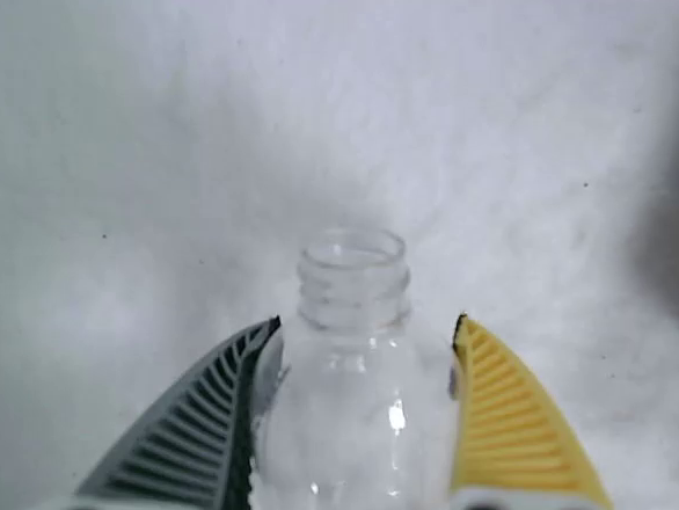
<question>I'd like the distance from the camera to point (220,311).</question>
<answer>Roughly 14.9 centimetres.</answer>
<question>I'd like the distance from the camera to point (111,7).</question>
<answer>Roughly 13.3 centimetres.</answer>
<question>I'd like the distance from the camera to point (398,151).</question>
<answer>Roughly 13.7 centimetres.</answer>
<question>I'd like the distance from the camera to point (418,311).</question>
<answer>Roughly 14.6 centimetres.</answer>
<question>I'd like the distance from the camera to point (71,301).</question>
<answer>Roughly 15.0 centimetres.</answer>
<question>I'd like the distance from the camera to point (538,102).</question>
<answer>Roughly 13.4 centimetres.</answer>
